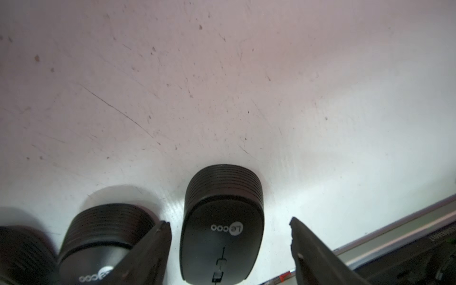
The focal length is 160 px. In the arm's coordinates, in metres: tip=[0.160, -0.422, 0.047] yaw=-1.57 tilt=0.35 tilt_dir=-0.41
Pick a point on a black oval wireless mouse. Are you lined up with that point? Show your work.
Black oval wireless mouse: pixel (224, 214)
Spot straight below the gripper: (226, 220)
Offset right in the image ≈ -0.002 m
Offset up in the image ≈ 0.004 m
Image right, in the arm's axes = (cos(yaw), sin(yaw)) = (cos(-1.57), sin(-1.57)) = (0.001, -1.000)
Image up, in the arm's axes = (-sin(yaw), cos(yaw)) = (1.000, 0.001)
Move = offset right * image right + offset up * image up = -0.002 * (0.001, -1.000) + 0.004 * (1.000, 0.001) = (0.004, 0.002) m
Target = tip + move = (0.160, -0.422) + (0.004, 0.002) = (0.164, -0.420) m
Length of the move = sqrt(0.004^2 + 0.002^2) = 0.004 m
Lined up (within 0.02 m)? 0.004 < 0.02, so yes
